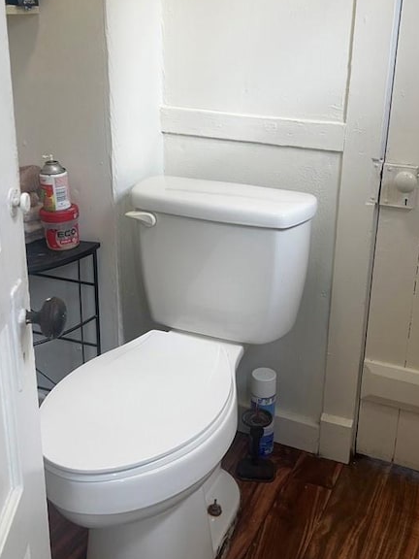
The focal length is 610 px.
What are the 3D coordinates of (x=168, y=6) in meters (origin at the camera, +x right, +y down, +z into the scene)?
(-0.11, -0.71, 1.55)

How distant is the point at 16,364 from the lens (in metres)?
0.83

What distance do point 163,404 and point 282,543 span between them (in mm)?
528

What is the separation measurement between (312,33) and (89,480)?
109 cm

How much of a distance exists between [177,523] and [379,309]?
723mm

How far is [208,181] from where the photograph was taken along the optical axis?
5.19 ft

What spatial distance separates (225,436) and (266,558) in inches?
15.8

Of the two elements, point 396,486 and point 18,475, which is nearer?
point 18,475

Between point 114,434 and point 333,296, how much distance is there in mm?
703

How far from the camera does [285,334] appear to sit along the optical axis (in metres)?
1.63

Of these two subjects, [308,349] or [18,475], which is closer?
[18,475]

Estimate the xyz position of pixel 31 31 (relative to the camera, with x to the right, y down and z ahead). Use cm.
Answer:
(-45, -62, 151)

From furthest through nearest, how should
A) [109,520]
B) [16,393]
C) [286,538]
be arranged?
[286,538] → [109,520] → [16,393]

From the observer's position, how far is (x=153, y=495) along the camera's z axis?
1.16m

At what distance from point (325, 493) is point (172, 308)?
0.65m

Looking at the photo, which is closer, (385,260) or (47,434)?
(47,434)

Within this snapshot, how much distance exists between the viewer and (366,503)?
1.63 metres

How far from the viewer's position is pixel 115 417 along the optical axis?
1.24 meters

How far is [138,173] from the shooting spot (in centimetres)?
164

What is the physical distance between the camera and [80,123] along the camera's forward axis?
1551 mm

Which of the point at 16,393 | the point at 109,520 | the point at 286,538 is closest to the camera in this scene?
the point at 16,393

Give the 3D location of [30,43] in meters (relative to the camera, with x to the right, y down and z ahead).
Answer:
(-0.45, -0.60, 1.52)

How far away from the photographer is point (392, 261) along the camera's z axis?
5.04 ft
